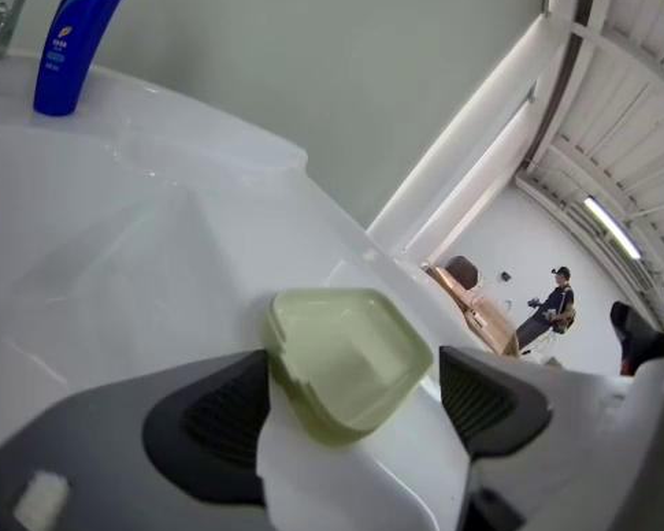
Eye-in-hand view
Would you say the surface at (509, 278) lies more than 230 in from where the camera is?
a) No
b) Yes
a)
Would you say the surface at (399, 175) lies more than 10 in from where the camera is?
a) No
b) Yes
b)
Would you say the surface at (273, 88) lies more than 20 in from where the camera is?
a) Yes
b) No
b)
Would you say the surface at (385, 169) lies more than 55 in from where the camera is?
a) No
b) Yes
a)
Would you say the surface at (473, 210) lies more than 40 in from where the camera is?
a) Yes
b) No
a)
Would you say the surface at (394, 144) lies more than 40 in from where the camera is?
a) Yes
b) No
b)
